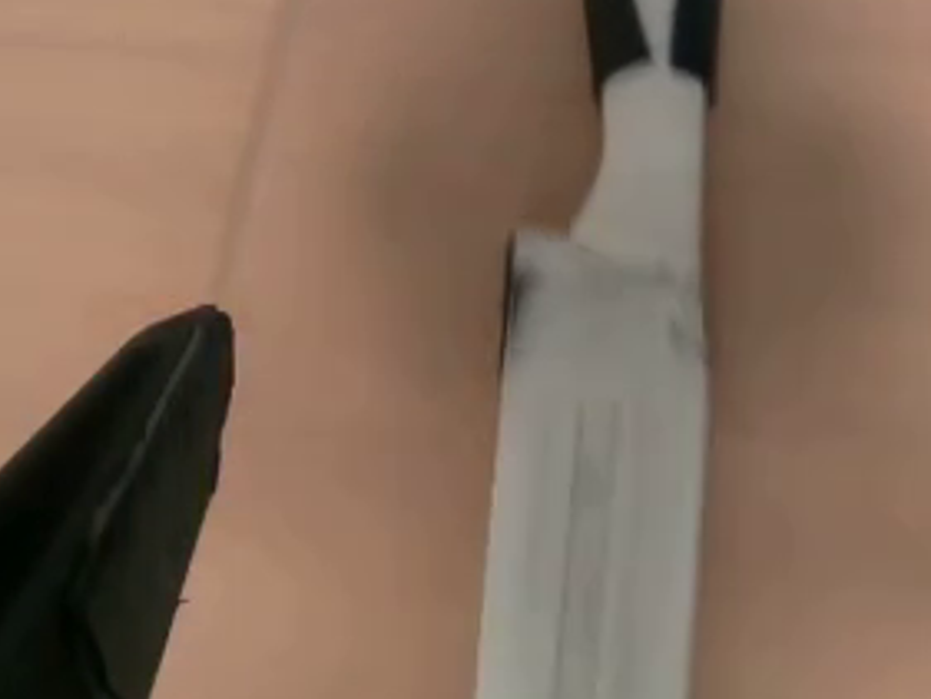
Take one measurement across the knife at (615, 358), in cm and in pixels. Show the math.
True size ≈ 4.4 cm
Opposite edges: (505, 351), (703, 364)
Size in the image = √((703 - 505)² + (364 - 351)²) = 198 px
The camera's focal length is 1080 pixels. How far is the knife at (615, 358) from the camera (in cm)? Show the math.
Depth = focal length × true size / size in the image = 1080 × 4.4 / 198 = 24.0 cm
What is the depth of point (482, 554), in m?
0.237
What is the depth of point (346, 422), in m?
0.248
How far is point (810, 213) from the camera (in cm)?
25.8
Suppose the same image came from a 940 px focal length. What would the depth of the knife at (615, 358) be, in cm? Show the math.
Depth = focal length × true size / size in the image = 940 × 4.4 / 198 = 20.9 cm
